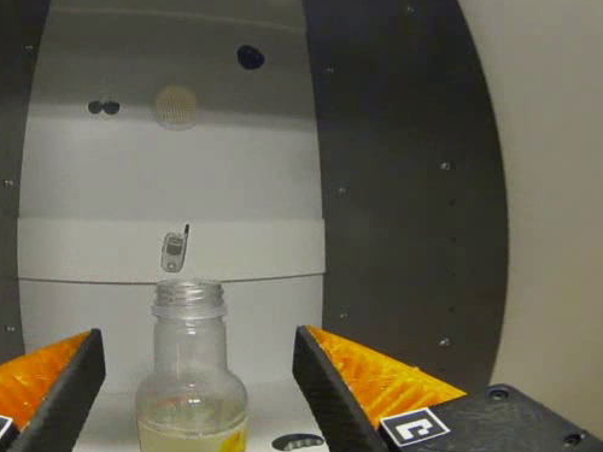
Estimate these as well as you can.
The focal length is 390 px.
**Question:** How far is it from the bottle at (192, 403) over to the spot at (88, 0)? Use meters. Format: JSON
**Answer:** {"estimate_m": 0.456}

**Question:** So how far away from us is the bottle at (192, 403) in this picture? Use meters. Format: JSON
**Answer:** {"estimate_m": 0.160}

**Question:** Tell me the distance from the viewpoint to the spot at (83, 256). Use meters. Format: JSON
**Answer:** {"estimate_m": 0.332}

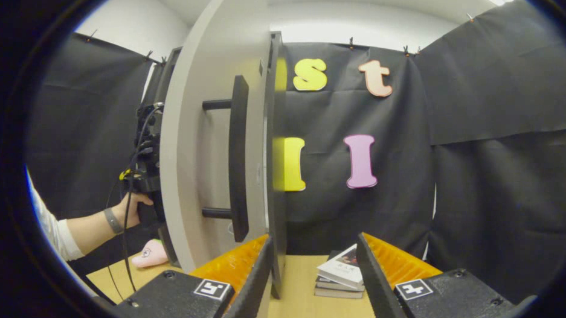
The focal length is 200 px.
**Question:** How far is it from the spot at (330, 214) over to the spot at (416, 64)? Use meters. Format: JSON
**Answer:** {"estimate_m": 1.056}

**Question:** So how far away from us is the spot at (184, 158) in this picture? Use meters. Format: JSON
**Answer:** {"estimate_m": 0.114}

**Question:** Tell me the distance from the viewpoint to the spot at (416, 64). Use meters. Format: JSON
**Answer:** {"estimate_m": 0.777}

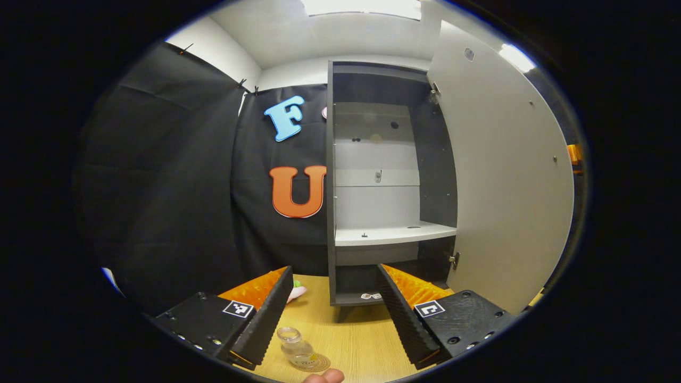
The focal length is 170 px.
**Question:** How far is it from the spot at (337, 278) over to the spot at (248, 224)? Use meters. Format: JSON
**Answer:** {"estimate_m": 0.604}

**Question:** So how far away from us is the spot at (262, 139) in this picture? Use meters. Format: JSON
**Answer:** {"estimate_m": 0.841}

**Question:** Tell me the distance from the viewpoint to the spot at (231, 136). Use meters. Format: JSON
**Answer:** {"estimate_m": 0.753}

